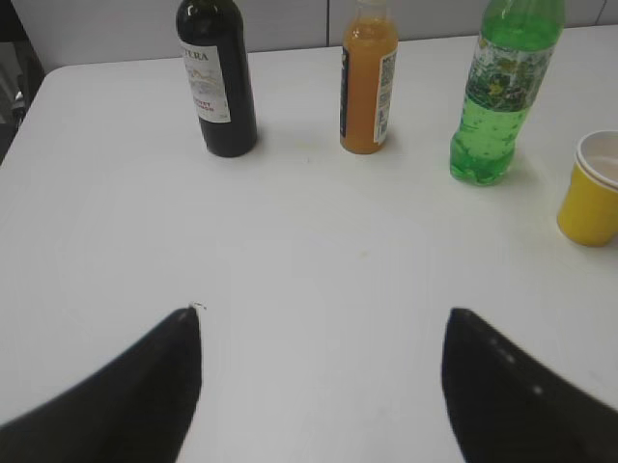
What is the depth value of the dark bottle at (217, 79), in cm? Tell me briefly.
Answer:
I'd say 44.2 centimetres.
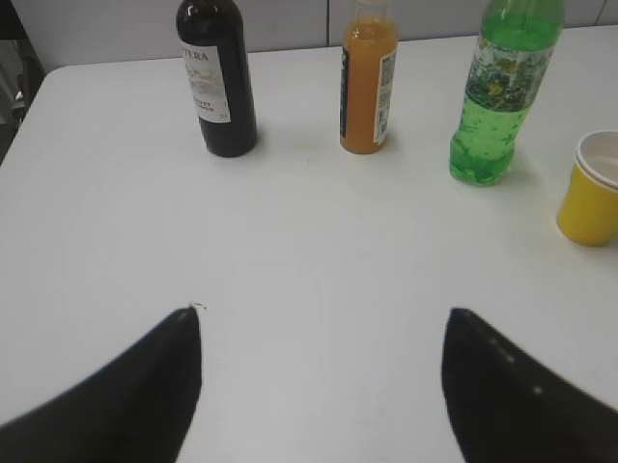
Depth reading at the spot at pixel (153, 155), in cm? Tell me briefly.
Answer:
Somewhere near 51.5 centimetres.
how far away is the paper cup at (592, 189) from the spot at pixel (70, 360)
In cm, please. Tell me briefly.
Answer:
I get 42.0 centimetres.
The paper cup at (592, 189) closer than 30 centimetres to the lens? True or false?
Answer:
False.
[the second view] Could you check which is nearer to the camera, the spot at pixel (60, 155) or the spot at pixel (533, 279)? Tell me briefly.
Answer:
The closer one is the spot at pixel (533, 279).
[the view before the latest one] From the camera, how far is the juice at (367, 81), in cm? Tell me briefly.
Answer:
Approximately 44.5 centimetres.
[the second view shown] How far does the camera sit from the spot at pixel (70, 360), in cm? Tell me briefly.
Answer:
It's 35.8 centimetres away.
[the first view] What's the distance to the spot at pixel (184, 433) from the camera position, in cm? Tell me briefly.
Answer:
10.9 centimetres.
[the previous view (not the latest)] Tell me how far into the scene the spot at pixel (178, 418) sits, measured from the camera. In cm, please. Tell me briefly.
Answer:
Depth: 10.3 centimetres.
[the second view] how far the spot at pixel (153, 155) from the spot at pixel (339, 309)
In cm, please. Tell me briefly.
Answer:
roughly 27.5 centimetres
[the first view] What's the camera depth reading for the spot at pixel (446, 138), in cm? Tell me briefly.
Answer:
I'd estimate 53.0 centimetres.
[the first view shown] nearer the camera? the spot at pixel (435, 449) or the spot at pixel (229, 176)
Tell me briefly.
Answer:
The spot at pixel (435, 449) is nearer.
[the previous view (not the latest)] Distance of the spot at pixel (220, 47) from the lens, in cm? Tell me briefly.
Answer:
42.0 centimetres from the camera.
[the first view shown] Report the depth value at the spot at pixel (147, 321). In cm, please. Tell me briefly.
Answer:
It's 37.9 centimetres away.
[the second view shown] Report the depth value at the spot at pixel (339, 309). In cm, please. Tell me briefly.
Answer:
38.2 centimetres, roughly.
